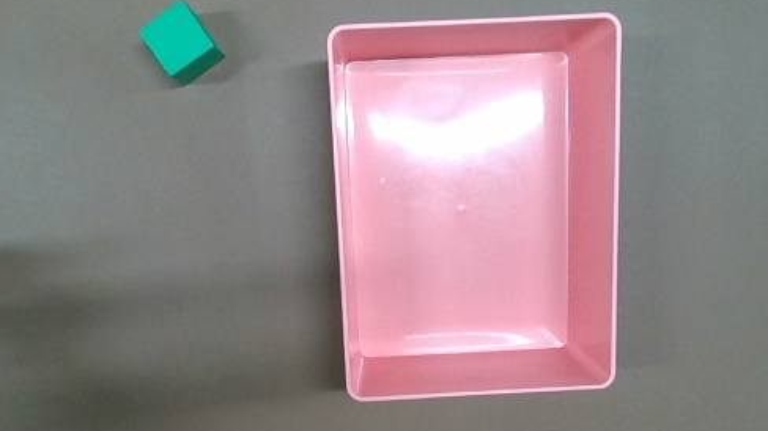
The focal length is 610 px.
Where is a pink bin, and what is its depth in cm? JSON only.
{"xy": [476, 208], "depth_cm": 62.1}
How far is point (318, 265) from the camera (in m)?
0.631
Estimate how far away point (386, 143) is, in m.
0.608
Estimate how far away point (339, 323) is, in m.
0.643
